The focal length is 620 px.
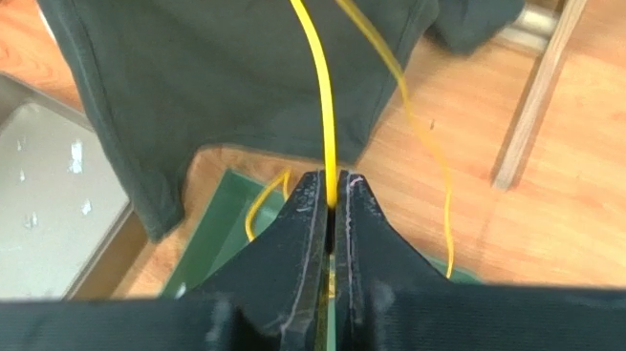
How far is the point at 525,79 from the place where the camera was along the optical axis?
51.8 centimetres

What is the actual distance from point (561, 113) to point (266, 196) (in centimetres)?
25.3

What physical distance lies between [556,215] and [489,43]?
161 millimetres

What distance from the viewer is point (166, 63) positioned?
37.1cm

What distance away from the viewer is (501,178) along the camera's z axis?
0.469 metres

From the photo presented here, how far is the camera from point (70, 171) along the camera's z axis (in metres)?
0.530

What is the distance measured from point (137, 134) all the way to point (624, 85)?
0.394m

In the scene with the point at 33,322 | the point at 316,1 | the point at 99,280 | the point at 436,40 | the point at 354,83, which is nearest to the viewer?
the point at 33,322

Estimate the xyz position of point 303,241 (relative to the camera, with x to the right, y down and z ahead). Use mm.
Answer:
(-1, 10, 99)

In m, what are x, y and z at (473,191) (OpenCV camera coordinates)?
(0.127, 0.012, 0.489)

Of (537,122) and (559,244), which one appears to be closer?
(559,244)

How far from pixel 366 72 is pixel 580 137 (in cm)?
18.3

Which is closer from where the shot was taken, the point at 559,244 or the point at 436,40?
the point at 559,244

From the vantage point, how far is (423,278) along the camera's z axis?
0.085 metres

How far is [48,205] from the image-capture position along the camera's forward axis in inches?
20.49

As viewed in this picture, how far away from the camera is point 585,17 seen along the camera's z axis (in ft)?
1.750

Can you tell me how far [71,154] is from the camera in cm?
53.5
